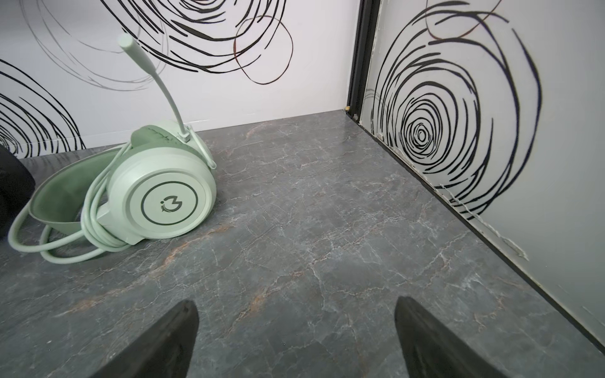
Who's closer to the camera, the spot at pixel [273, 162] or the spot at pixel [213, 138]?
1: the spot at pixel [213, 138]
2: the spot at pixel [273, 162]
2
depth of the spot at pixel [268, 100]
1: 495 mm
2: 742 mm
1
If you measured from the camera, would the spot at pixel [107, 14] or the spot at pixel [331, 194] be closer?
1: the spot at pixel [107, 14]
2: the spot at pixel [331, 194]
2
